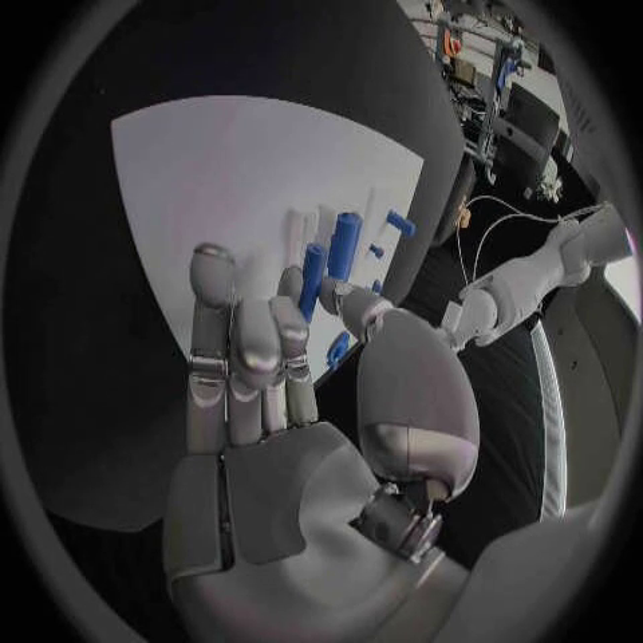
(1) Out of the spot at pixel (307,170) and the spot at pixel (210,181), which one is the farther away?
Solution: the spot at pixel (307,170)
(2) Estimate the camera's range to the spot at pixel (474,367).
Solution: ~109.6 cm
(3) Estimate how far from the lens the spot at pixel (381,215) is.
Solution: ~22.4 cm
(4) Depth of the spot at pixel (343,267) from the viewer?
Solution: ~17.4 cm
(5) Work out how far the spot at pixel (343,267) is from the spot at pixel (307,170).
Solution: ~8.0 cm
